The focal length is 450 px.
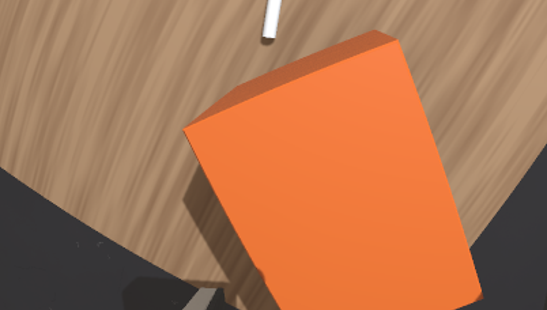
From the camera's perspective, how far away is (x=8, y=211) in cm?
27.7

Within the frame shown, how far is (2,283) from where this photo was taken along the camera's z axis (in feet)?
0.986

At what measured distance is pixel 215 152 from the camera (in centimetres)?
14.6

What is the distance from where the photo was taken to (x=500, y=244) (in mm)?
237

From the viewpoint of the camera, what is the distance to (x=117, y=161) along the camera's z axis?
0.820 ft

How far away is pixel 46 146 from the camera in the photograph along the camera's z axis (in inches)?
10.00

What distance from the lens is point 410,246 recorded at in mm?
148

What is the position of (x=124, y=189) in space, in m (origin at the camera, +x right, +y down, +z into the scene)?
(-0.089, 0.020, 0.255)

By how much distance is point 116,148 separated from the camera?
0.248 metres
